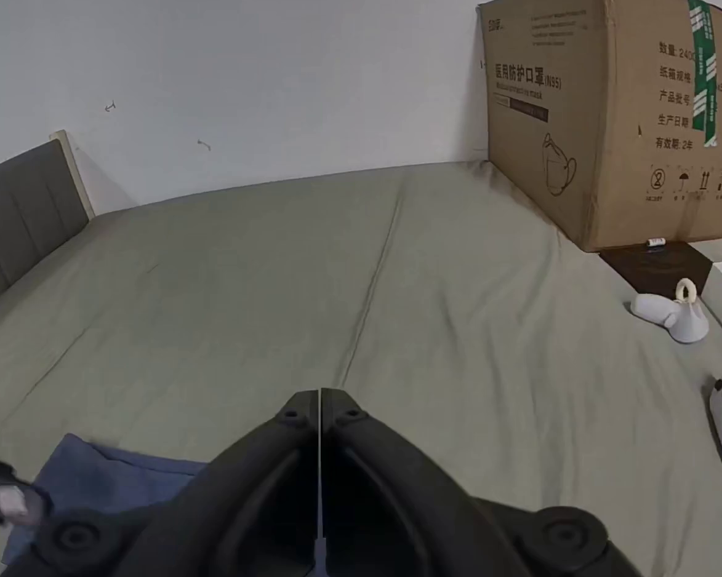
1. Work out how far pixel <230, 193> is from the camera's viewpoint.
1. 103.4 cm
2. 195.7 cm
1
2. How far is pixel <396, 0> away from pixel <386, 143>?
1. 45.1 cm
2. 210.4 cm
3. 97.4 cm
1
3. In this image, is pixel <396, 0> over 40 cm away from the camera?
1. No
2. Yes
2
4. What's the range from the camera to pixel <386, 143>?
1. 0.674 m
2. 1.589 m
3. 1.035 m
3
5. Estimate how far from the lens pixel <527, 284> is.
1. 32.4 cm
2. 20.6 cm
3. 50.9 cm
3
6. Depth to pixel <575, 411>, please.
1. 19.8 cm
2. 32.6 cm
2
